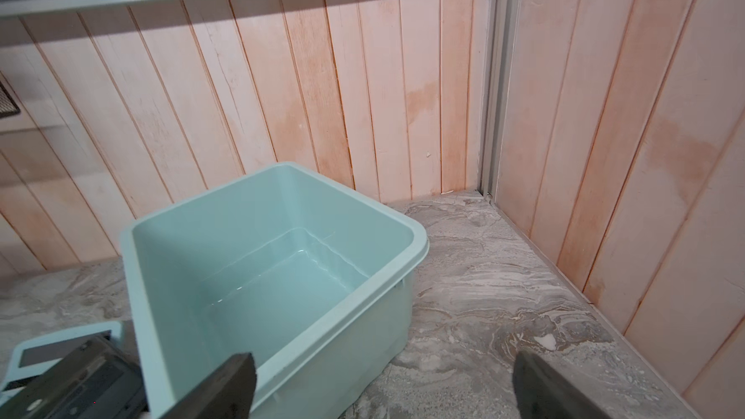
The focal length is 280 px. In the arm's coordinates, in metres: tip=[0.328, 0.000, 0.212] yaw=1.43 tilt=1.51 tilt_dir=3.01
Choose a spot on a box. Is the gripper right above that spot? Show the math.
Box: pixel (330, 343)
Where the gripper would land: below the picture
Offset right in the picture ≈ -0.049 m
Offset up in the picture ≈ 0.069 m
Picture right, in the arm's axes = (cos(yaw), sin(yaw)) = (cos(1.43), sin(1.43)) = (0.140, 0.990)
Picture up, in the arm's axes = (-sin(yaw), cos(yaw)) = (-0.990, 0.140)
Move = offset right × picture right + offset up × picture up = -0.049 × (0.140, 0.990) + 0.069 × (-0.990, 0.140) = (-0.075, -0.039) m
Target = tip + move = (0.328, 0.000) + (-0.075, -0.039) = (0.253, -0.039) m
Distance to move = √((-0.075)² + (-0.039)²) = 0.085 m
Lined up (within 0.02 m)? 0.085 ≥ 0.02, so no
